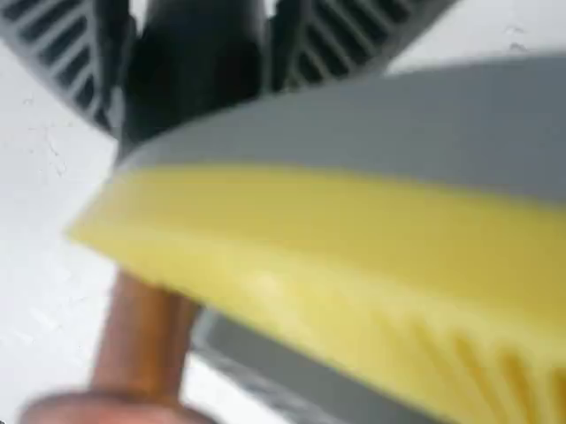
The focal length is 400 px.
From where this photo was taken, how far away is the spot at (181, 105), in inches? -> 3.0 in
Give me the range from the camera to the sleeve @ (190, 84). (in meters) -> 0.076 m
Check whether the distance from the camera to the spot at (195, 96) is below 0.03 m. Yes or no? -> No
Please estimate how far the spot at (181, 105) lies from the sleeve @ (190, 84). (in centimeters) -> 0.4 cm
